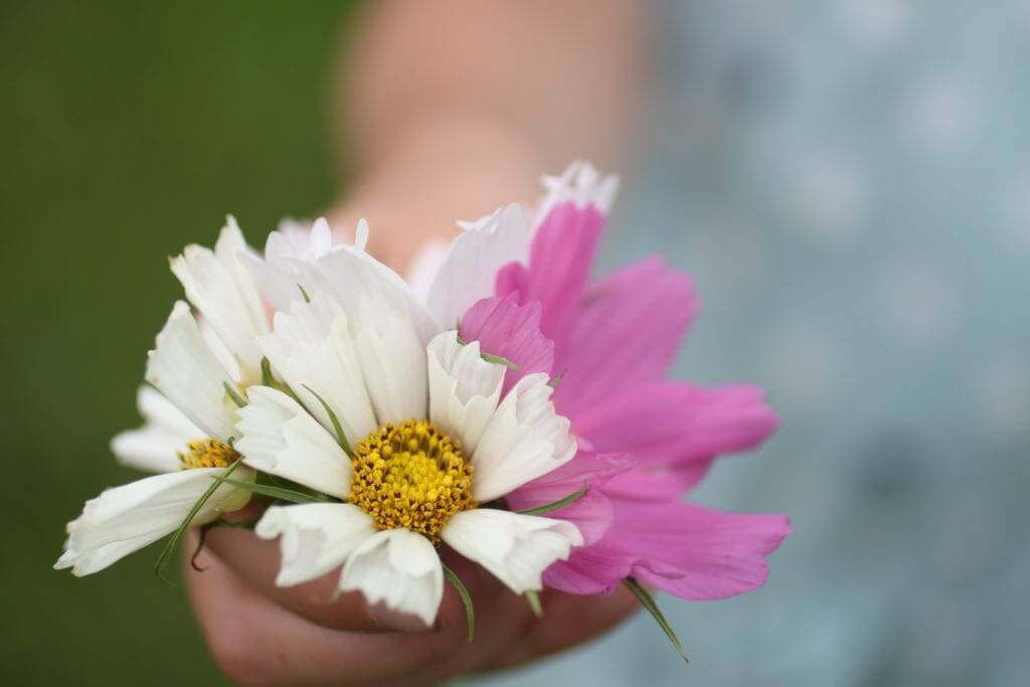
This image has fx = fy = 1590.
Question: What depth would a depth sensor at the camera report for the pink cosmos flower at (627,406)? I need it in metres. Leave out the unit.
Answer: 0.311

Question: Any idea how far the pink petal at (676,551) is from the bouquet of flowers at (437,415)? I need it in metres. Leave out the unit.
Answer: 0.051

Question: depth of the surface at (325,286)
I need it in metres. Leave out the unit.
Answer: 0.272

